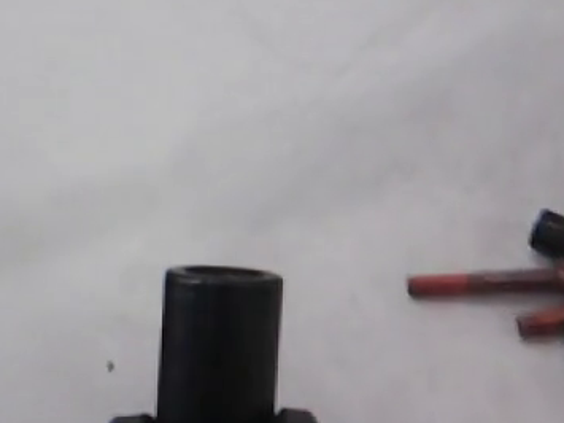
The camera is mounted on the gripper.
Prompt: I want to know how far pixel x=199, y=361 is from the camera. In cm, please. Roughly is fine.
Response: 11

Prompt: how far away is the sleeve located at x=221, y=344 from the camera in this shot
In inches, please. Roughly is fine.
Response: 4

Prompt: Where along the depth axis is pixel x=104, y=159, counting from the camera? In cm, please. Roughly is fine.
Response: 45

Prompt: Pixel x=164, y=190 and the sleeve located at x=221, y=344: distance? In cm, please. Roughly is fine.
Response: 33

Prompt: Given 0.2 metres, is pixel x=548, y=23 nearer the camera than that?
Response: Nope.

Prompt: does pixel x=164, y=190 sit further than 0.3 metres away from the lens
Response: Yep.

